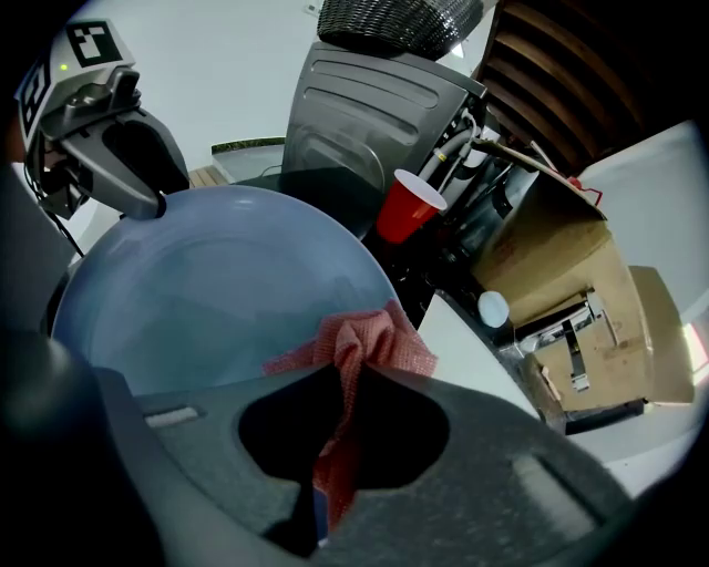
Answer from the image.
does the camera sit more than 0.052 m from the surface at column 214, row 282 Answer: yes
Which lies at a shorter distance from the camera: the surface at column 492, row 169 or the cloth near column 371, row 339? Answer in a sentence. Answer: Of the surface at column 492, row 169 and the cloth near column 371, row 339, the camera is closer to the cloth near column 371, row 339.
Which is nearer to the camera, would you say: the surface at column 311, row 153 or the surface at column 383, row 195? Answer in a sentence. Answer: Looking at the surface at column 311, row 153 and the surface at column 383, row 195, the camera sits closer to the surface at column 383, row 195.
